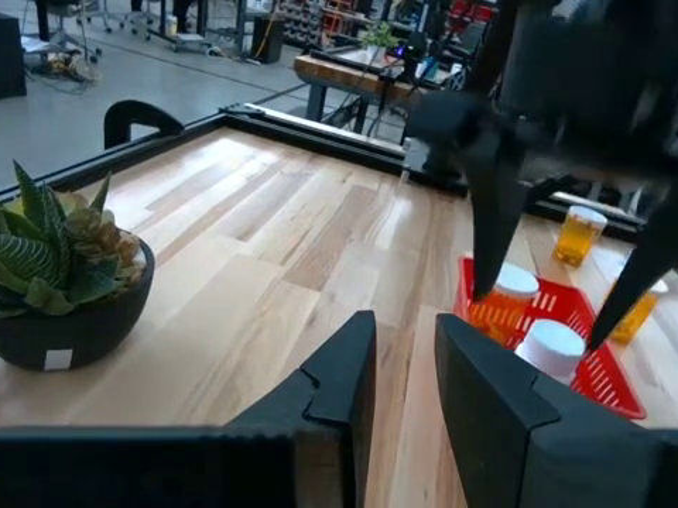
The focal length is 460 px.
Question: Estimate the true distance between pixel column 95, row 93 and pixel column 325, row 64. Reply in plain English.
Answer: About 2.547 meters.

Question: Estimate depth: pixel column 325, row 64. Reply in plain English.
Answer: 1.751 meters or so.

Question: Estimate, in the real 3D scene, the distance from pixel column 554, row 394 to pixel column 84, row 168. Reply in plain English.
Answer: Around 0.525 meters.

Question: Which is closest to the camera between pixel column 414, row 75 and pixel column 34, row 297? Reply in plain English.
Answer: Pixel column 34, row 297, it seems.

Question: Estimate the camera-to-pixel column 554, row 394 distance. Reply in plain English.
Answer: Depth: 0.066 meters.

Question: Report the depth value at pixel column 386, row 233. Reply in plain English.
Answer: Somewhere near 0.539 meters.

